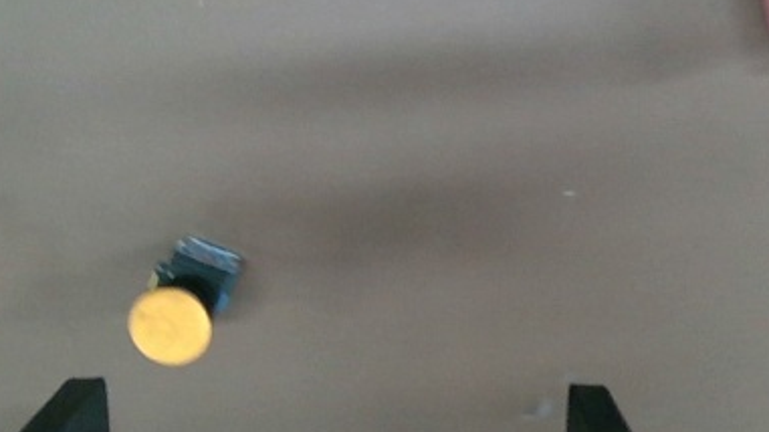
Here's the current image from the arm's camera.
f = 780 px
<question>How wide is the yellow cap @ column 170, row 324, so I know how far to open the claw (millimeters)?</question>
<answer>approximately 39mm</answer>
